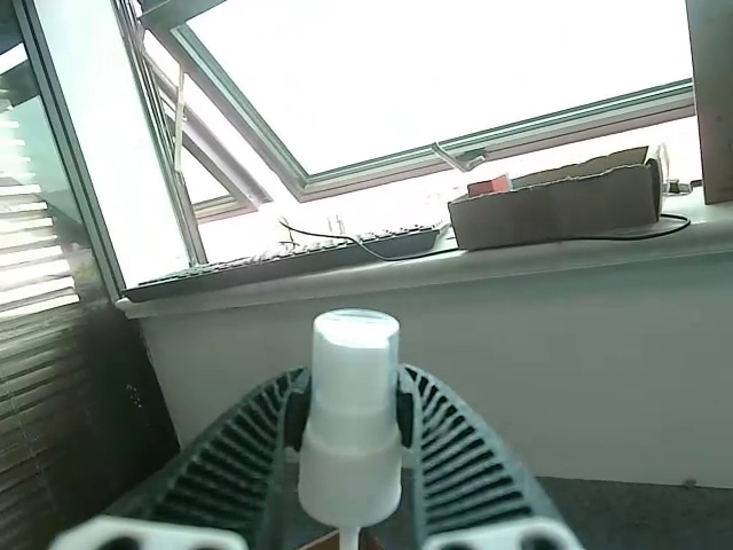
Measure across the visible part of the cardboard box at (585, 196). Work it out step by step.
Real size ≈ 18.0 cm
Edges: (453, 223), (660, 182)
Size in the image = sqrt((660 - 453)^2 + (223 - 182)^2) = 211 px
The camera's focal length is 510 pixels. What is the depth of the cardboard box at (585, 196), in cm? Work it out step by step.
Depth = focal length * real size / size in the image = 510 * 18.0 / 211 = 43.5 cm
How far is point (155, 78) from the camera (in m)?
0.82
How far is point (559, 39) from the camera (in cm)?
72.8
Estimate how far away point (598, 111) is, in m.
0.80
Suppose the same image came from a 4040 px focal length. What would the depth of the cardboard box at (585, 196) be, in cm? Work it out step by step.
Depth = focal length * real size / size in the image = 4040 * 18.0 / 211 = 344.6 cm
